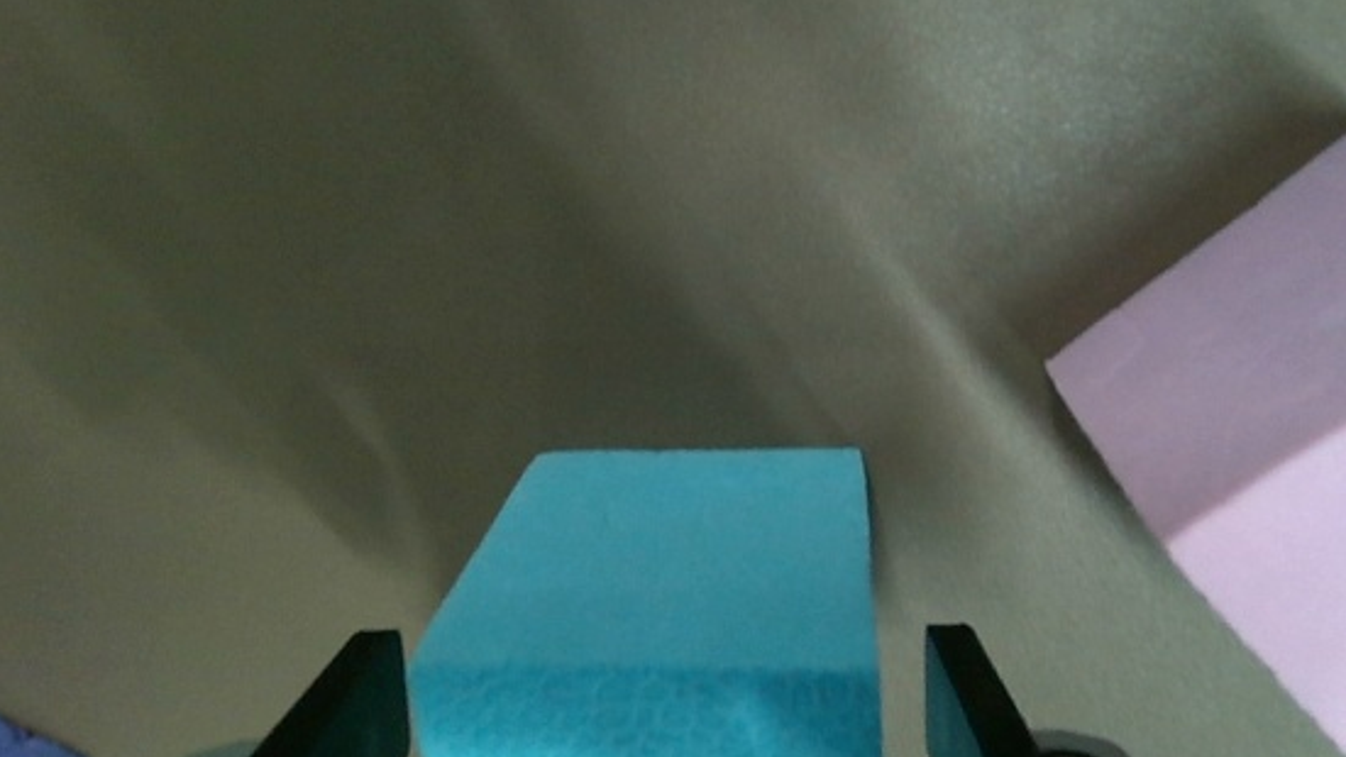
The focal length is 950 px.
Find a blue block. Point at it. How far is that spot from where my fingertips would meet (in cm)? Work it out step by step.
Where the fingertips would meet: pixel (666, 645), depth ≈ 16.4 cm
Blue block: pixel (643, 682), depth ≈ 11.2 cm
Ahead = object depth - fingertip depth = 11.2 - 16.4 = -5.2 cm
Right of the fingertips ≈ 0.1 cm
Down from the fingertips ≈ -1.4 cm
Total distance = sqrt(ahead^2 + right^2 + down^2) = sqrt((-5.2)^2 + 0.1^2 + (-1.4)^2) = 5.4 cm
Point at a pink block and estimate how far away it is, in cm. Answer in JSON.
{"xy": [1291, 401], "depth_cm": 10.7}
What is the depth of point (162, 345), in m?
0.173
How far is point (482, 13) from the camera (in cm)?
15.2
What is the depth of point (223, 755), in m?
0.193
